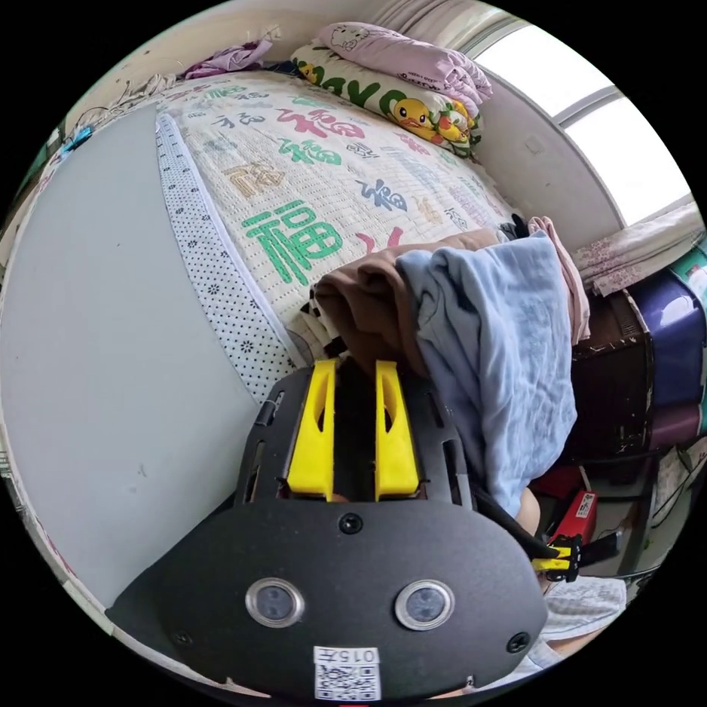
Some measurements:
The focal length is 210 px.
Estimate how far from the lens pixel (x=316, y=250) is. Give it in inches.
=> About 8 inches.
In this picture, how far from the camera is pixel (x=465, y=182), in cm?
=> About 49 centimetres.
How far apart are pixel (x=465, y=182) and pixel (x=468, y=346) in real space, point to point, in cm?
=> About 73 centimetres.
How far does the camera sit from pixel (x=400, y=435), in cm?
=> About 8 centimetres.
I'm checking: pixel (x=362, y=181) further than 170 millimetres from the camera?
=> Yes.
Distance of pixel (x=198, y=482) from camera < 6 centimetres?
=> No.
